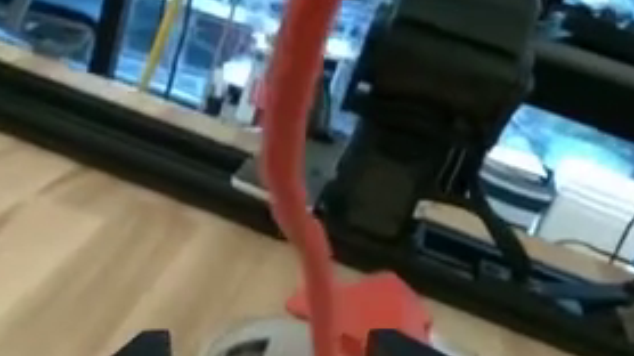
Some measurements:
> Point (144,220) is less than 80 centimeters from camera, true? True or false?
True.
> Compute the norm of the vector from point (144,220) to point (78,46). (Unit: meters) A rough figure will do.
Approximately 2.42 meters.
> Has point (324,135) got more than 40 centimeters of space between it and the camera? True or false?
True.
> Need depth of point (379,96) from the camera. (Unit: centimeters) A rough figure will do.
Depth: 40 centimeters.
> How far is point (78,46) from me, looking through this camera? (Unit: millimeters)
2640 millimeters, roughly.
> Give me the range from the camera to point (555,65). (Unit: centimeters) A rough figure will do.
74 centimeters from the camera.
